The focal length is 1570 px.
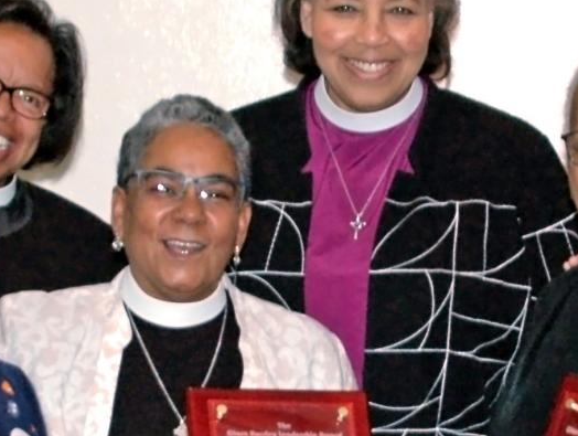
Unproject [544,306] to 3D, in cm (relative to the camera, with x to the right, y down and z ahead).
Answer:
(46, 16, 280)

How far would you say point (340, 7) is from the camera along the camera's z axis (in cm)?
308

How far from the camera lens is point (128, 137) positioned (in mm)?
2843

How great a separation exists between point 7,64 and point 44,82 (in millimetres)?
93

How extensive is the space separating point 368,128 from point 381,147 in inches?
1.8

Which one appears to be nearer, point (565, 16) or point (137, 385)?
point (137, 385)

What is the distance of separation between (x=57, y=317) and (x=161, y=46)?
1363 mm

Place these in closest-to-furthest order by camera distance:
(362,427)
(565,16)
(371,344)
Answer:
(362,427)
(371,344)
(565,16)

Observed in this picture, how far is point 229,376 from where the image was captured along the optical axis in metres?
2.78

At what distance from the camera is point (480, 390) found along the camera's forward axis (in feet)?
10.2

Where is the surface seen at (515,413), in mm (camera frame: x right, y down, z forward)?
(394, 339, 2724)

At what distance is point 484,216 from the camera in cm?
309

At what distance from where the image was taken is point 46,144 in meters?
3.25

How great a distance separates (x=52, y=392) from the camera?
266 centimetres

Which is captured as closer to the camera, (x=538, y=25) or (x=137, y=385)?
(x=137, y=385)

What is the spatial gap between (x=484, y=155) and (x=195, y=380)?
78cm

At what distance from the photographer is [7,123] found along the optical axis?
3.08 metres

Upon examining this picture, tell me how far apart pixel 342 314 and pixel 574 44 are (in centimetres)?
119

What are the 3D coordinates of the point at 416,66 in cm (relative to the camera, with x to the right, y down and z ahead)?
(25, -30, 311)

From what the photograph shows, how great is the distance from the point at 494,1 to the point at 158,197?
4.71 feet

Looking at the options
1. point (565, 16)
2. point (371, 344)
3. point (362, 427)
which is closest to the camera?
point (362, 427)

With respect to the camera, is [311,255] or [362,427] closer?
[362,427]

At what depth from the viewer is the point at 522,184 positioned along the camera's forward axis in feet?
10.2
